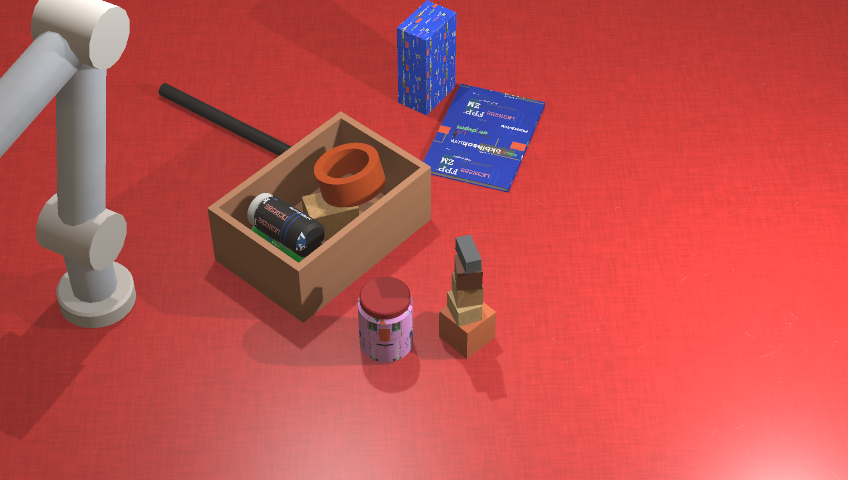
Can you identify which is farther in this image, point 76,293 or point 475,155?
point 475,155

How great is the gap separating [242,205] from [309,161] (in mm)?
151

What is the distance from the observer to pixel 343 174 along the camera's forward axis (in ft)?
8.325

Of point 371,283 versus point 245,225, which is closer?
point 371,283

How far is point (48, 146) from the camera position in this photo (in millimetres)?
2683

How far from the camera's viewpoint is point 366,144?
8.229 ft

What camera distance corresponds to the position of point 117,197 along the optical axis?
8.522 ft

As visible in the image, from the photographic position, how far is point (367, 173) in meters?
2.447

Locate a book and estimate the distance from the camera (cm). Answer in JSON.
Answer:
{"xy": [484, 137], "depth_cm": 268.3}

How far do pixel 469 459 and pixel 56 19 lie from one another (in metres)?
0.845

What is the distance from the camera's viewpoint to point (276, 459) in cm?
223.3

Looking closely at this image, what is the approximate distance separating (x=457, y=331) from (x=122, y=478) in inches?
21.12

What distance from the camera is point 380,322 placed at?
2.282 meters

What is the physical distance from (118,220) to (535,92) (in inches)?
32.99

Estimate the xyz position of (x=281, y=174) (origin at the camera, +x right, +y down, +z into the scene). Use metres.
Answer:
(-0.230, -0.106, 2.502)

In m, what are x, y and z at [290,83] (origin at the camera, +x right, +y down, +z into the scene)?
(-0.241, -0.283, 2.795)

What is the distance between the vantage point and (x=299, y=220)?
238.8 cm

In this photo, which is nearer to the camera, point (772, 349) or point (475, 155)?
point (772, 349)
